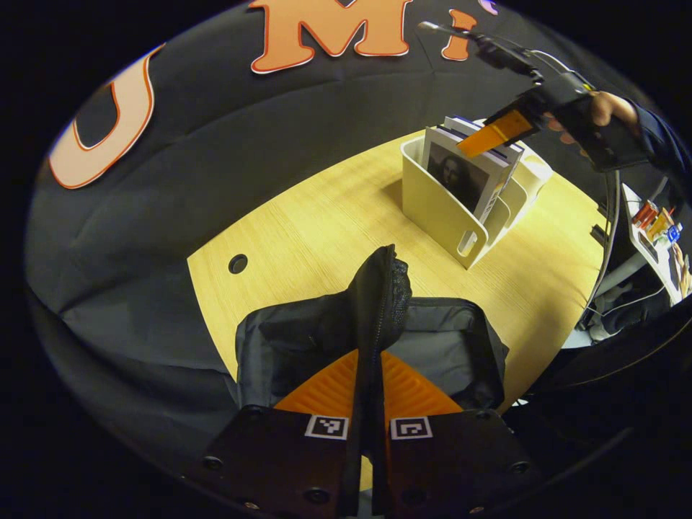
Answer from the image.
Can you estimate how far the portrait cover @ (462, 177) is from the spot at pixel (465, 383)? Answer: 0.395 m
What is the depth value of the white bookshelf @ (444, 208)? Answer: 0.372 m
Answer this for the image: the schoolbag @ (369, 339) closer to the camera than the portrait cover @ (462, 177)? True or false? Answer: True
